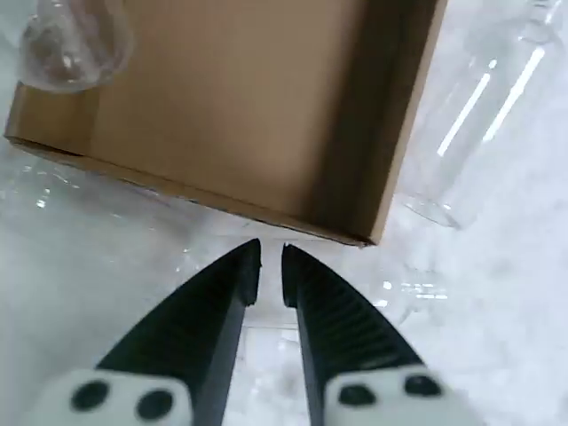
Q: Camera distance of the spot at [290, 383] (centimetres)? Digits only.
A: 20.6
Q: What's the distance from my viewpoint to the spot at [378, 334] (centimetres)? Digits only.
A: 9.7
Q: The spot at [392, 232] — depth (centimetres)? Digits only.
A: 20.8
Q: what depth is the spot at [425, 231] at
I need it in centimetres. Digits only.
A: 20.8
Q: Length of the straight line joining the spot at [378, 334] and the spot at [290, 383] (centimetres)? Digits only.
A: 12.6
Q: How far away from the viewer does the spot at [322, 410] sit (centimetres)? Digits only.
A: 7.6
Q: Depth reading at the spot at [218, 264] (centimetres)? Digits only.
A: 13.0
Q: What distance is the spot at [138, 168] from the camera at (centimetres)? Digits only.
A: 20.5
